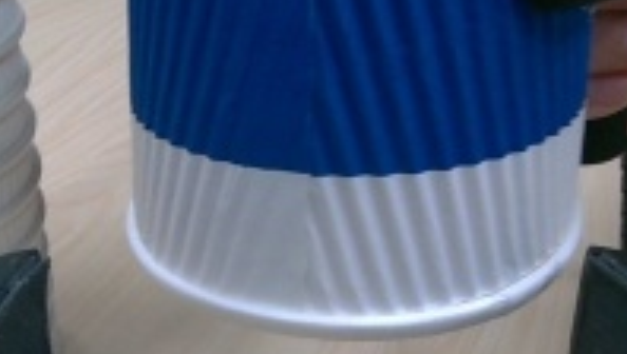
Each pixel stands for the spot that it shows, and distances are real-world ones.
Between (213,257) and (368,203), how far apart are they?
0.96 inches

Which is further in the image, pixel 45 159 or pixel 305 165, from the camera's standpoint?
pixel 45 159

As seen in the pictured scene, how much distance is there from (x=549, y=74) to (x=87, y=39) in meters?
0.438

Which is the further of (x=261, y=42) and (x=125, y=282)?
(x=125, y=282)

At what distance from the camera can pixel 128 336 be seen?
9.80 inches

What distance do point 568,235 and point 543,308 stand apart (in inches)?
8.06

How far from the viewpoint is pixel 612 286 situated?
0.294ft

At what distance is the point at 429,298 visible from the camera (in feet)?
0.324

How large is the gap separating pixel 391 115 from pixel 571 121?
3.4 centimetres

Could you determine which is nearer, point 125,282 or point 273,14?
point 273,14

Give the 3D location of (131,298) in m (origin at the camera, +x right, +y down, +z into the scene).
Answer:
(-0.073, 0.049, 0.267)

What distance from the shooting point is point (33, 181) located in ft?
0.616

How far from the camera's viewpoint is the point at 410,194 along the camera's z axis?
93mm

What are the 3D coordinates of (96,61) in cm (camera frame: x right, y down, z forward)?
(-14.4, -7.6, 45.1)

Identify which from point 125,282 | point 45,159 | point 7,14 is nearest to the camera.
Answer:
point 7,14

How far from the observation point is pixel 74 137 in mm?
367

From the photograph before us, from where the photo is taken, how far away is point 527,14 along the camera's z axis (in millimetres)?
91

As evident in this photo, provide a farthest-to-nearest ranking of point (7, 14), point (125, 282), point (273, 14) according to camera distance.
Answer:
point (125, 282) > point (7, 14) > point (273, 14)

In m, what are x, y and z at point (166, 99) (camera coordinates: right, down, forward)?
(-0.021, -0.011, 0.099)

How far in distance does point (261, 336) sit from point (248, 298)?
0.548 feet

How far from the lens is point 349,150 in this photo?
9.0cm

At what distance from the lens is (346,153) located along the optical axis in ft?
0.297
